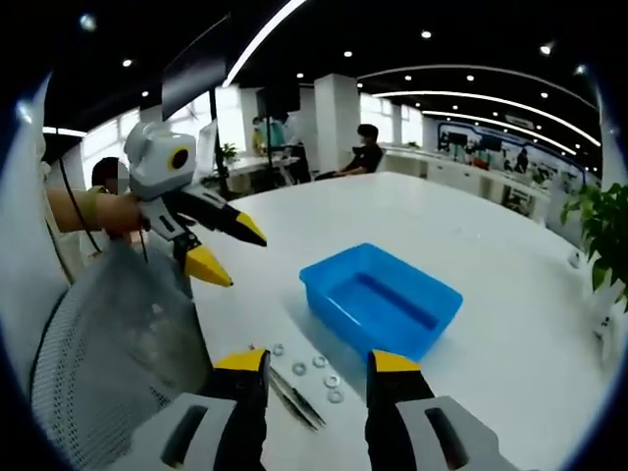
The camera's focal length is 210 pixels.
How much further away from here is point (245, 103) than point (353, 236) in feet? 8.9 ft
I'd like to know how much farther point (463, 153) is than point (214, 127) from where the camera is. I need it in feet. 9.3 ft
What depth would a depth sensor at the camera report for point (422, 112) in feet? 15.8 ft
Depth to point (298, 410), please. I need it in feet. 0.5 ft
camera to point (424, 119) distance pls
I need it in feet. 16.2 ft
How far is it from point (422, 112) over to point (245, 103) in feet? 17.0 ft
